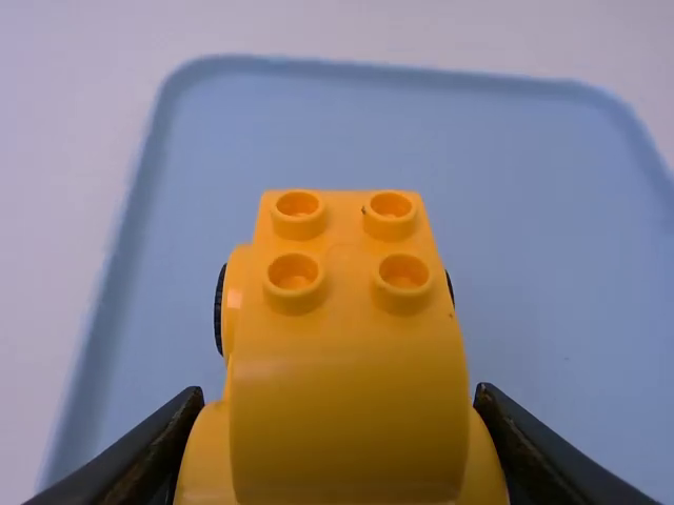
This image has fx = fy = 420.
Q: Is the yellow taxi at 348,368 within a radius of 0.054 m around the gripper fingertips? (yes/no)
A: yes
